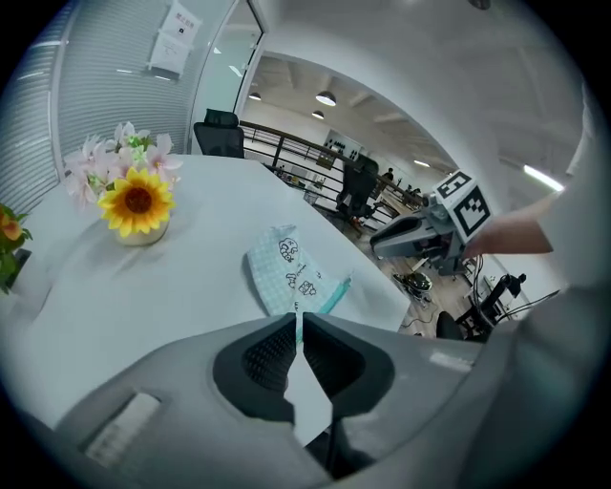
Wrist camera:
**Question:** Less than 300 centimeters from the camera: is that where the point at (344, 192) is?
**Answer:** Yes

**Question:** Work out how far the point at (421, 308) is from the camera's viewpoint. In cm, please.
**Answer:** 159.9 centimeters

**Question:** Hey, which is nearer the camera, the point at (209, 122) or the pouch @ (286, 271)?
**Answer:** The pouch @ (286, 271)

**Question:** What's the distance to the point at (269, 312) from the camera position? In cm, please.
**Answer:** 18.2 centimeters

**Question:** Measure how far the point at (269, 312) and the pouch @ (286, 271) are from each other. In cm, please.
**Answer:** 6.6 centimeters

**Question:** What is the distance between the camera and the point at (227, 156)? In cm, please.
**Answer:** 115.9 centimeters

**Question:** Which is further off, the point at (346, 207) or the point at (363, 314)?
**Answer:** The point at (346, 207)

